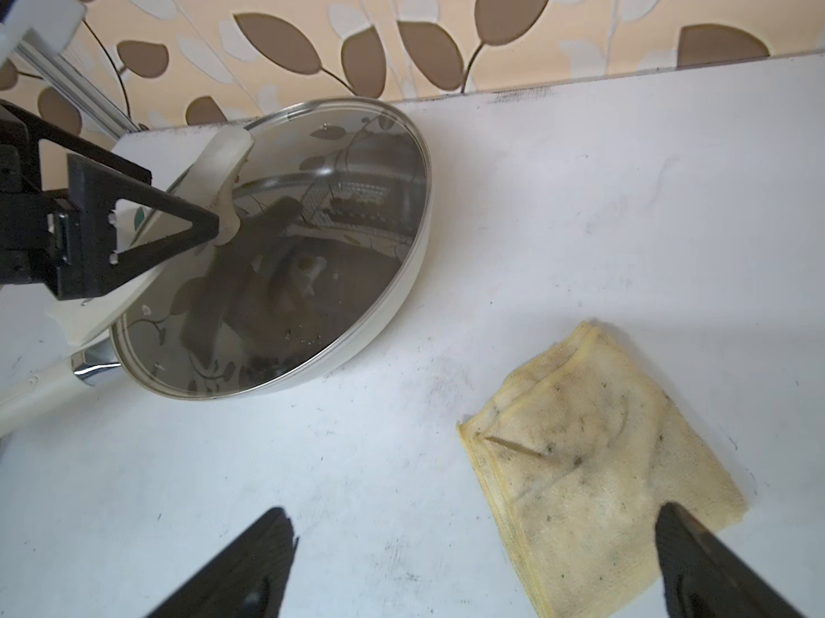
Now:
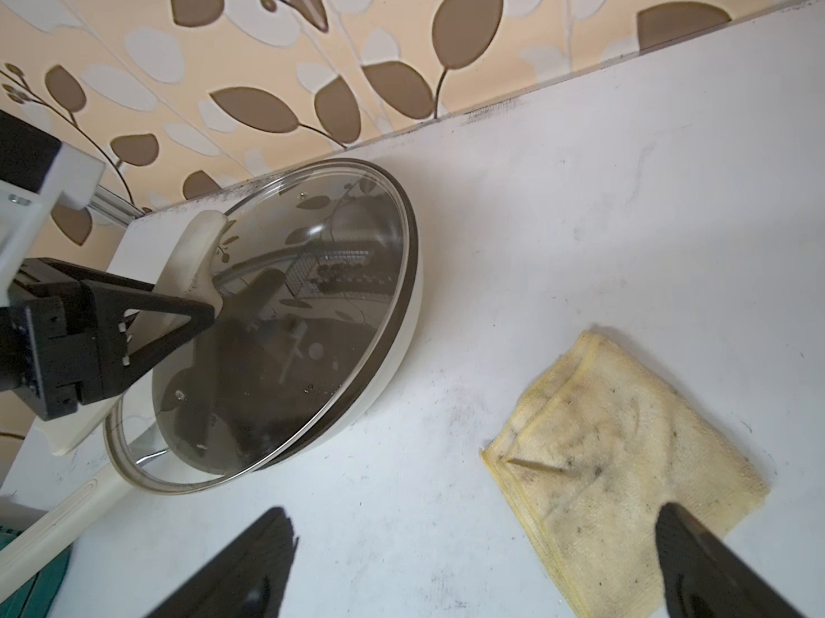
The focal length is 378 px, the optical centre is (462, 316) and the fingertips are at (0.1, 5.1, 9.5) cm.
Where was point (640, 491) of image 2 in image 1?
[618, 489]
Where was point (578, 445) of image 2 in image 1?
[561, 433]
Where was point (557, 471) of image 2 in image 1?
[536, 455]
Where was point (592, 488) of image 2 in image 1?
[568, 478]
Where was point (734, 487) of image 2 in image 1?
[715, 498]
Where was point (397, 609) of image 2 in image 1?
[343, 572]
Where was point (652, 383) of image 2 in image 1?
[646, 384]
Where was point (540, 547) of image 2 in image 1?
[506, 529]
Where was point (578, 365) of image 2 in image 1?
[572, 354]
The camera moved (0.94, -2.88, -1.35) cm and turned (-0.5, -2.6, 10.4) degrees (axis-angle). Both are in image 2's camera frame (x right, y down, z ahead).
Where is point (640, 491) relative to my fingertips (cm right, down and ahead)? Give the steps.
Match in image 1: (618, 489)
Lens distortion: small
Without the rotation = (618, 489) rotated by (0.5, 2.6, -10.4) degrees = (667, 456)
Parallax in y = 456 - 491 = -35 px
Pixels from centre = 456 - 316 = 140 px
Depth = (focal length * move down - pixels from centre * move ahead) / parallax = (378 * (-2.88) - 140 * (-1.35)) / (-35) = (-1088.64 - (-189)) / (-35) = -899.64 / (-35) = 25.7 cm
Right of the camera ≈ 12.1 cm
Down from the camera ≈ 11.2 cm
From the fingertips = (right, down, depth) - fingertips = (12.1, 11.2, 25.7) - (0.1, 5.1, 9.5) = (12.0, 6.1, 16.2) cm
Would closing now pinch that exact spot? no
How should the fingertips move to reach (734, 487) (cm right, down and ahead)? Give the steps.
Match in image 1: (715, 498)
Lens distortion: small
Without the rotation = (715, 498) rotated by (0.5, 2.6, -10.4) degrees = (769, 448)
Parallax in y = 448 - 487 = -39 px
Pixels from centre = 448 - 316 = 132 px
Depth = (focal length * move down - pixels from centre * move ahead) / parallax = (378 * (-2.88) - 132 * (-1.35)) / (-39) = (-1088.64 - (-178.2)) / (-39) = -910.44 / (-39) = 23.3 cm
Right of the camera ≈ 16.8 cm
Down from the camera ≈ 10.0 cm
From the fingertips = (right, down, depth) - fingertips = (16.8, 10.0, 23.3) - (0.1, 5.1, 9.5) = (16.7, 4.9, 13.8) cm
Would closing now pinch that exact spot? no
